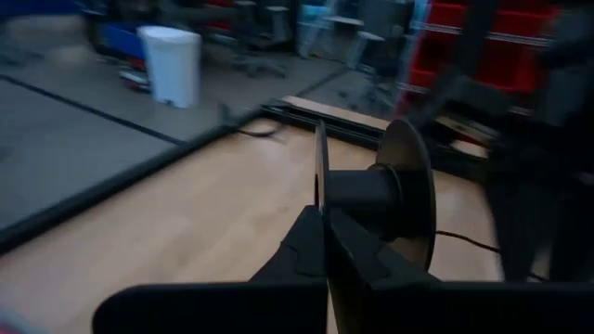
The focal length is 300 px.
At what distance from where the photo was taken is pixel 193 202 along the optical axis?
0.426 m

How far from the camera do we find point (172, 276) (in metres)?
0.319

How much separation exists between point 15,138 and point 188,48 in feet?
4.376

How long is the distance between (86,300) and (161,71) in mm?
2618

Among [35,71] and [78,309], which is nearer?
[78,309]

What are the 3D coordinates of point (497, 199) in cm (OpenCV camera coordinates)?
(12.6, 1.9, 19.0)

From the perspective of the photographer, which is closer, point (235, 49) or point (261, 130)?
point (261, 130)

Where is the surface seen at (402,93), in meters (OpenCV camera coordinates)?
(0.620, -0.457, 1.796)

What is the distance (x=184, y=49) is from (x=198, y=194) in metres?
2.341

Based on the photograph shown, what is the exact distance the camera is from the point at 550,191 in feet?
0.520

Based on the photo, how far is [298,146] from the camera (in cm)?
60.3

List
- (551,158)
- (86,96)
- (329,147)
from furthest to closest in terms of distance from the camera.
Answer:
(86,96)
(329,147)
(551,158)

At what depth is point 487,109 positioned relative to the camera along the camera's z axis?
16.8 cm

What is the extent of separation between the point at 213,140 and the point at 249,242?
0.896 feet

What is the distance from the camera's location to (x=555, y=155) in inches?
6.50

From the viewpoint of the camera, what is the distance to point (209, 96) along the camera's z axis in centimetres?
296.6

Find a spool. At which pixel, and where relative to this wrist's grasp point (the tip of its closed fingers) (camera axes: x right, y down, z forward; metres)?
(390, 199), offset (0.030, -0.006, 0.021)

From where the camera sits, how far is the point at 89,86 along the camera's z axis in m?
2.890
